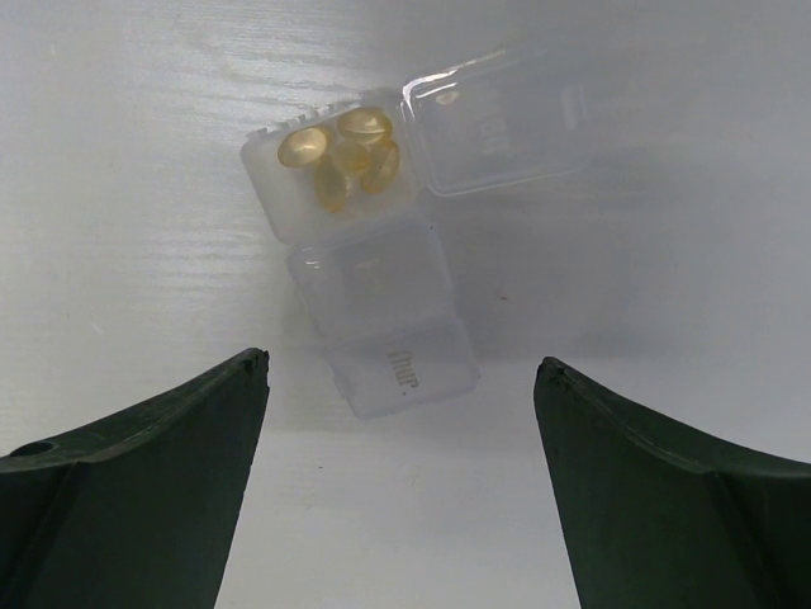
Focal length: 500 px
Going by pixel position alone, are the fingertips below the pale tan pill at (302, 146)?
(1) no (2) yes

(2)

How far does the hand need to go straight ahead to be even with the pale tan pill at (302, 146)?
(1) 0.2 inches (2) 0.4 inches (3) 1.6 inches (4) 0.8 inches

(3)

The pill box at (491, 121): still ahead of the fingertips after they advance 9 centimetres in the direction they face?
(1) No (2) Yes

(1)

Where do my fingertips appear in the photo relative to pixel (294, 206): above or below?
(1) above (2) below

(2)

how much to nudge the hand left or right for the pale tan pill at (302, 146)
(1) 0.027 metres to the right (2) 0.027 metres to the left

(2)

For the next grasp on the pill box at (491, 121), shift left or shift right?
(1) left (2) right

(2)

